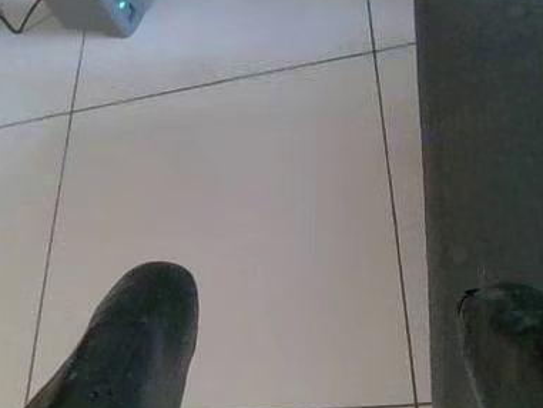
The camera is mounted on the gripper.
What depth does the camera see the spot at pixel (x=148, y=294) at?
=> About 3.3 inches
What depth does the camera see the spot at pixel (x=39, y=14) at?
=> About 51.2 inches
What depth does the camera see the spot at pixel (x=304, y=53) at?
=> About 40.6 inches
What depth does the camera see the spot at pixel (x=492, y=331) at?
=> About 3.4 inches
